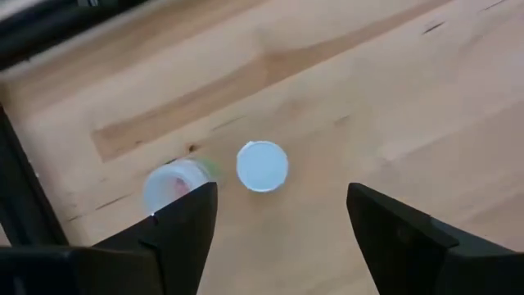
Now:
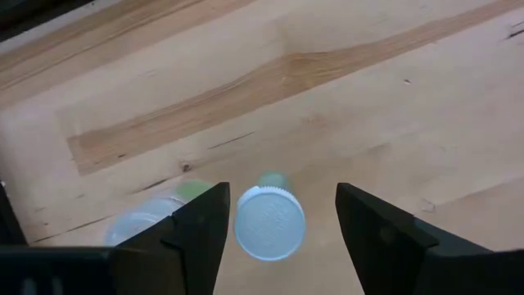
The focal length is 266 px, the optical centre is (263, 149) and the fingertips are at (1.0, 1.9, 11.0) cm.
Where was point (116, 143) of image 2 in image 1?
[133, 132]
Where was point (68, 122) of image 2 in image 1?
[91, 119]
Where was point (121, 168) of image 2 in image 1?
[138, 153]
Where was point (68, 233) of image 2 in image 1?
[95, 212]
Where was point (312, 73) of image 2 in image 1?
[286, 66]
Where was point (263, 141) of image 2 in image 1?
[252, 122]
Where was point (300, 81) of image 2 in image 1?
[276, 73]
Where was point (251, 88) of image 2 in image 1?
[239, 81]
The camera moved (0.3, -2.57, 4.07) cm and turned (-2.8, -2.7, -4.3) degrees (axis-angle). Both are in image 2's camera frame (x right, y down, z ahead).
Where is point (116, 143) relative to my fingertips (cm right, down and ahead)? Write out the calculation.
Match in image 1: (133, 132)
Lens distortion: small
Corrected for the turn = (133, 132) rotated by (2.8, 2.7, 4.3) degrees = (150, 110)
Parallax in x = 150 − 116 = 34 px
Pixels from centre = 150 − 263 = -113 px
Depth = (focal length × move right − pixels from centre × move ahead) ÷ parallax = (266 × 0.3 − (-113) × 4.07) ÷ 34 = (79.8 − (-459.91)) ÷ 34 = 539.71 ÷ 34 = 15.9 cm
Right of the camera = (x − centre x) × depth ÷ focal length = (116 − 263) × 15.9 ÷ 266 = -8.8 cm
Down from the camera = (y − centre y) × depth ÷ focal length = (143 − 149) × 15.9 ÷ 266 = -0.4 cm
From the fingertips = (right, down, depth) − fingertips = (-8.8, -0.4, 15.9) − (1.0, 1.9, 11.0) = (-9.8, -2.3, 4.9) cm
Between the fingers? no
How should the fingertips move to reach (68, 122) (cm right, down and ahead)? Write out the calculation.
Match in image 1: (91, 119)
Lens distortion: small
Corrected for the turn = (91, 119) rotated by (2.8, 2.7, 4.3) degrees = (110, 95)
Parallax in x = 110 − 68 = 42 px
Pixels from centre = 110 − 263 = -153 px
Depth = (focal length × move right − pixels from centre × move ahead) ÷ parallax = (266 × 0.3 − (-153) × 4.07) ÷ 42 = (79.8 − (-622.71)) ÷ 42 = 702.51 ÷ 42 = 16.7 cm
Right of the camera ≈ -12.4 cm
Down from the camera ≈ -1.7 cm
From the fingertips = (right, down, depth) − fingertips = (-12.4, -1.7, 16.7) − (1.0, 1.9, 11.0) = (-13.4, -3.6, 5.7) cm
Between the fingers? no
